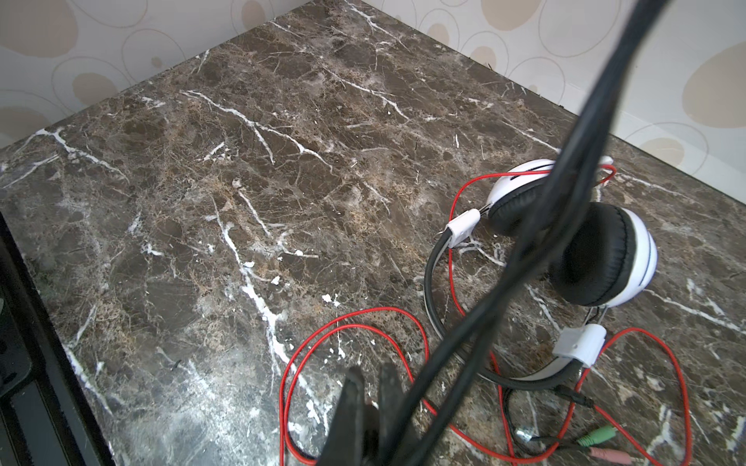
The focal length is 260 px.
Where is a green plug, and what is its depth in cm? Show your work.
Location: (604, 432)
Edges: (579, 444), (615, 428)
Apparent size = √((615 - 579)² + (444 - 428)²) = 39 px
Physical size ≈ 3.7 cm
Distance = focal length · physical size / apparent size = 260 · 3.7 / 39 = 24.7 cm
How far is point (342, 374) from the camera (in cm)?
26.2
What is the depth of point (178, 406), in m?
0.247
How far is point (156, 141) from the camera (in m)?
0.392
